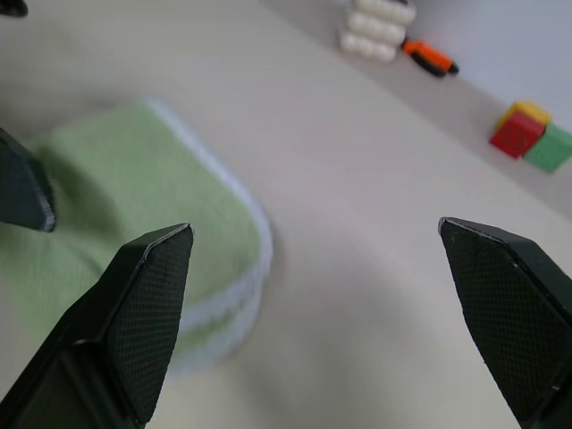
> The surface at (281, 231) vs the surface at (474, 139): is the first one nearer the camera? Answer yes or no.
yes
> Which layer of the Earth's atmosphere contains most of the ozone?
The stratosphere.
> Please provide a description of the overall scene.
Dark gripper fingers extend over a pale surface, with a folded piece of fabric lying on the left. In the blurred background at the upper right are some small coloured blocks, an orange and black item, and a whitish, bumpy object.
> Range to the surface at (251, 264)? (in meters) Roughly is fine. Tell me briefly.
0.22 meters.
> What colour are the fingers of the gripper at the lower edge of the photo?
The gripper fingers are black.
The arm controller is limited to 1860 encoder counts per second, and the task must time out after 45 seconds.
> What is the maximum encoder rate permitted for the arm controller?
The maximum permitted rate is 1860 encoder counts per second.
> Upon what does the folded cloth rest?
On a pale, flat surface.
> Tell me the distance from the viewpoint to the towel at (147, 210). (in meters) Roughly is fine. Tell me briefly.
About 0.22 meters from the camera.
